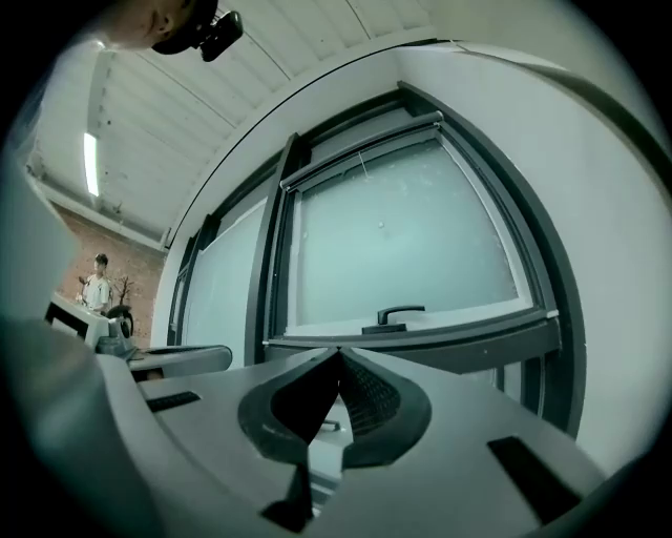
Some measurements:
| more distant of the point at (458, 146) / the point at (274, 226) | the point at (274, 226) |
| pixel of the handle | (385, 316) |
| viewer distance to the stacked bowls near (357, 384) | not visible |
